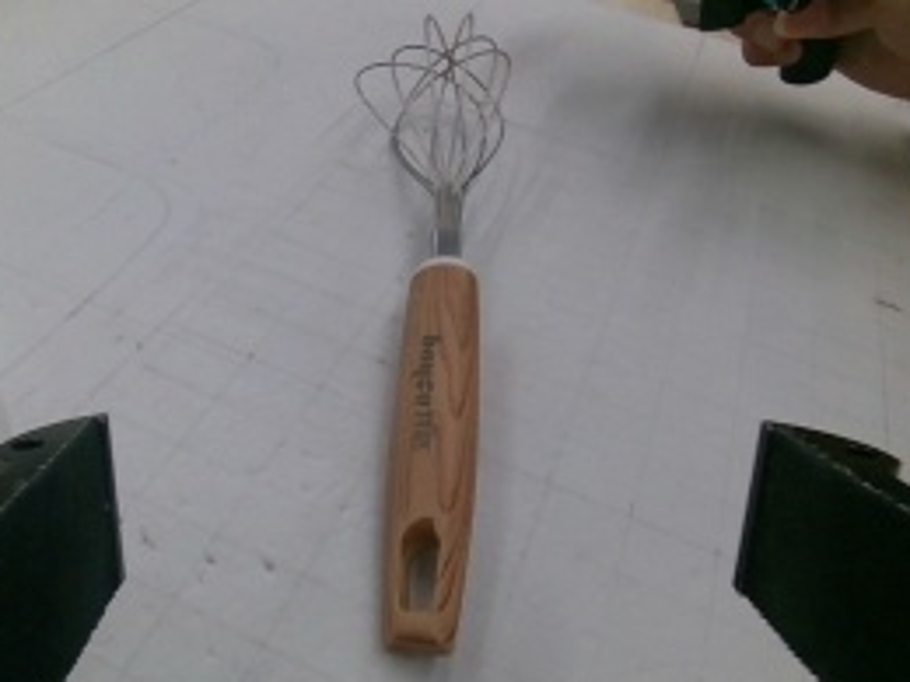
[request] Please work out how wide the wooden handle at pixel (432, 445) is.
[a] 5.0cm
[b] 3.3cm
[c] 2.2cm
[reply] c
[request] What's the depth of the wooden handle at pixel (432, 445) in this frame?
[a] 19.4cm
[b] 12.4cm
[reply] a
